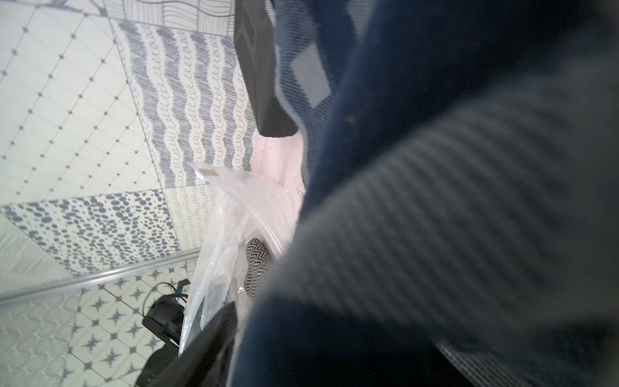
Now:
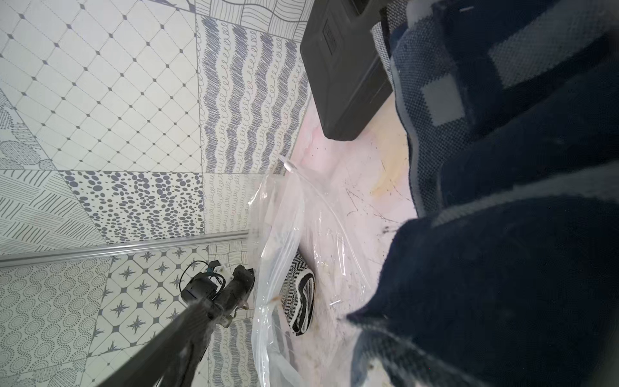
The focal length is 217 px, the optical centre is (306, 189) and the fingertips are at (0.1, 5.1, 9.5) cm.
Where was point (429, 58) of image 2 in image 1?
[296, 26]
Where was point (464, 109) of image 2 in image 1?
[328, 83]
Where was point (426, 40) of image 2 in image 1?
[293, 6]
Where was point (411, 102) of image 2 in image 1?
[286, 83]
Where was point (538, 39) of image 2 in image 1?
out of view
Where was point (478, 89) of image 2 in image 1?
[336, 55]
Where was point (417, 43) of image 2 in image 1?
[285, 11]
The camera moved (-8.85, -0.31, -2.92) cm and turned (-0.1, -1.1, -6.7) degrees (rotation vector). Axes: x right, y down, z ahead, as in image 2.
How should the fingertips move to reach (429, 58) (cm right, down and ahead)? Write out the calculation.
Match in image 1: (296, 26)
Lens distortion: small
Corrected for the turn = (296, 26) rotated by (0.1, 1.1, 6.7) degrees = (319, 26)
Parallax in x = 319 − 429 = -110 px
Pixels from centre = 319 − 306 = 13 px
Depth = (focal length × move right − pixels from centre × move ahead) ÷ parallax = (217 × (-8.85) − 13 × (-2.92)) ÷ (-110) = (-1920.45 − (-37.96)) ÷ (-110) = -1882.49 ÷ (-110) = 17.1 cm
Right of the camera ≈ 9.7 cm
Down from the camera ≈ -9.7 cm
Offset = (right, down, depth) − fingertips = (9.7, -9.7, 17.1) − (0.1, 5.1, 9.5) = (9.6, -14.8, 7.6) cm
Between the fingers? no
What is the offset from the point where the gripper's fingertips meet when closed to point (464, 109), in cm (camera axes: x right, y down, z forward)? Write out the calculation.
Match in image 1: (328, 83)
Lens distortion: small
Corrected for the turn = (328, 83) rotated by (0.1, 1.1, 6.7) degrees = (345, 86)
Parallax in x = 345 − 464 = -119 px
Pixels from centre = 345 − 306 = 39 px
Depth = (focal length × move right − pixels from centre × move ahead) ÷ parallax = (217 × (-8.85) − 39 × (-2.92)) ÷ (-119) = (-1920.45 − (-113.88)) ÷ (-119) = -1806.57 ÷ (-119) = 15.2 cm
Right of the camera ≈ 11.1 cm
Down from the camera ≈ -5.2 cm
Offset = (right, down, depth) − fingertips = (11.1, -5.2, 15.2) − (0.1, 5.1, 9.5) = (11.0, -10.3, 5.7) cm
Between the fingers? no
